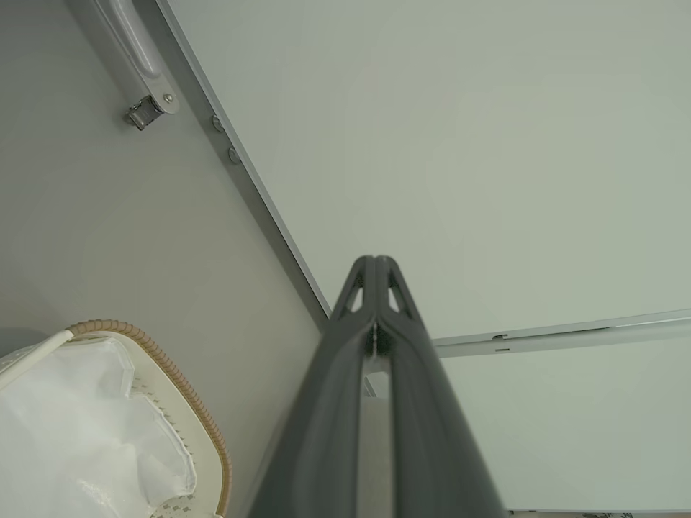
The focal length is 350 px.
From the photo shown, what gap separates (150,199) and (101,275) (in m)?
0.149

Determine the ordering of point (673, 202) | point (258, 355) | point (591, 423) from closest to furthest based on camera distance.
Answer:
point (673, 202), point (258, 355), point (591, 423)

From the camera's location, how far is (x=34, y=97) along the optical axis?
447 millimetres

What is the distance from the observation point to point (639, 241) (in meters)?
0.625

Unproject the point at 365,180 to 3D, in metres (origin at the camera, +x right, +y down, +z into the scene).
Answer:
(0.040, -0.155, 0.680)

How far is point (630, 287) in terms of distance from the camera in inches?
27.28

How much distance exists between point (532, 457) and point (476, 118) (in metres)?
1.117

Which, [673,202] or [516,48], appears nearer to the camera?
[516,48]

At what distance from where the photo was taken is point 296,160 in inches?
27.06

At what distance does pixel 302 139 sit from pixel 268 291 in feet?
1.172

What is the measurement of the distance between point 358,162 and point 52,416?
0.560 meters

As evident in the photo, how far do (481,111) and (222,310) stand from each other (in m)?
0.587

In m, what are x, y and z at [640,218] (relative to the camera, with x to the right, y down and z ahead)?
(0.536, -0.074, 0.595)

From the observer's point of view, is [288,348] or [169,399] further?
[288,348]

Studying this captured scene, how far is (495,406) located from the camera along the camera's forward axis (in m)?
1.009

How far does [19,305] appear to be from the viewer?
408 mm

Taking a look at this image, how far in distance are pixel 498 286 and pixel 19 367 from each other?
0.769 meters

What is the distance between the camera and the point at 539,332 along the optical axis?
0.824 m

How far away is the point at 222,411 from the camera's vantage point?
25.45 inches

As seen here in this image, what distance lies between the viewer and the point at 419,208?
690 mm

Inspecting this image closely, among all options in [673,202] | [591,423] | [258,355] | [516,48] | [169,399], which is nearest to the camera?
[169,399]

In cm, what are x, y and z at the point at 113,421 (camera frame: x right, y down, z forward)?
(-27.1, 19.0, 42.1)
